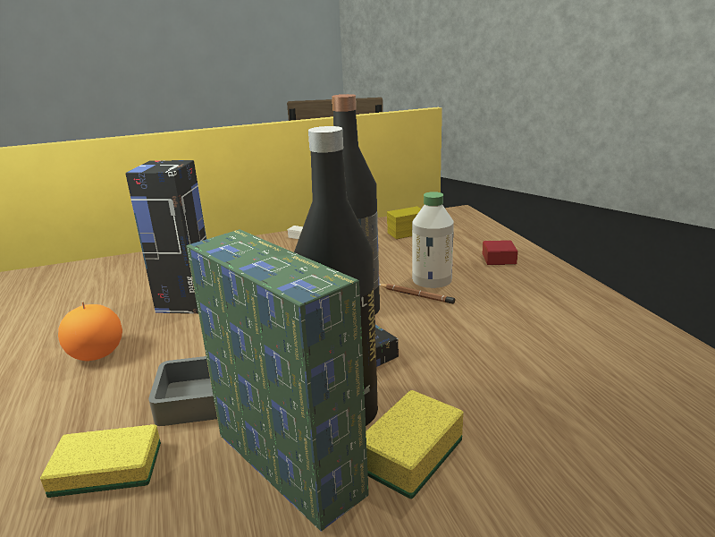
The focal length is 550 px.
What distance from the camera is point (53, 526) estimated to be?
478 millimetres

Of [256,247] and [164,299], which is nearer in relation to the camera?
[256,247]

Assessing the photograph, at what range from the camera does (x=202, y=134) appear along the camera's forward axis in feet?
3.847

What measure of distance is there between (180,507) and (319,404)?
0.185 meters

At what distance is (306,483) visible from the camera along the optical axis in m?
0.454

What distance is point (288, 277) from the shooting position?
0.416 metres

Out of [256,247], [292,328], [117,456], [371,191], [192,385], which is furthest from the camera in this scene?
[371,191]

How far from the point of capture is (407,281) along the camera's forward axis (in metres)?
0.893

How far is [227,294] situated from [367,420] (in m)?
0.219

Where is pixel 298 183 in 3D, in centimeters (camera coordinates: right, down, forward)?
(-13.7, -19.6, 127.6)

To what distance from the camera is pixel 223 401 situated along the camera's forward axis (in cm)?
53.6

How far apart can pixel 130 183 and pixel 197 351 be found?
243mm

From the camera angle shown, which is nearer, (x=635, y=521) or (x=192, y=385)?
(x=635, y=521)

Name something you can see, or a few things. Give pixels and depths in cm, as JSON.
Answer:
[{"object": "block", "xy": [401, 222], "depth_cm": 105.5}, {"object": "sponge", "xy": [102, 461], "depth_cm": 51.3}, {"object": "box", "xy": [168, 229], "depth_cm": 77.0}]

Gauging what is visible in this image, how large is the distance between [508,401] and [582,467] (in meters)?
0.109

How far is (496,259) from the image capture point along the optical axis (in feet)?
3.058

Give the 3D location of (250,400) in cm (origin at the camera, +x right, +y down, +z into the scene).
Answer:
(-9.4, 11.6, 48.6)

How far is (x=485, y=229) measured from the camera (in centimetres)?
109.4
